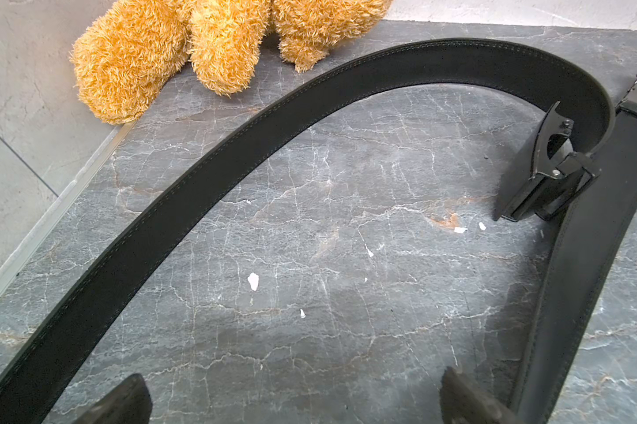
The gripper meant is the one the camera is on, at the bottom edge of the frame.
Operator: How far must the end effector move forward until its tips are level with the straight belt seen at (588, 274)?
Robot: The fingertips would draw even with the straight belt seen at (588, 274) after a forward move of 2.7in.
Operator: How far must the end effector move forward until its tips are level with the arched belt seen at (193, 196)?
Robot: The fingertips would draw even with the arched belt seen at (193, 196) after a forward move of 4.9in.
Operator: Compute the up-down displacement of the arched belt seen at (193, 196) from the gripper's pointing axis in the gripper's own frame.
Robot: The vertical component of the arched belt seen at (193, 196)'s offset from the gripper axis, in the wrist image, is 0.7in up.
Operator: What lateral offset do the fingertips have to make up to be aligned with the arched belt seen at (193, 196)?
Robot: The side-to-side move that centers the gripper on the arched belt seen at (193, 196) is 2.7in left.
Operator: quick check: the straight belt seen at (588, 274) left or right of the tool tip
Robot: From the hand's current position, the straight belt seen at (588, 274) is to the right.
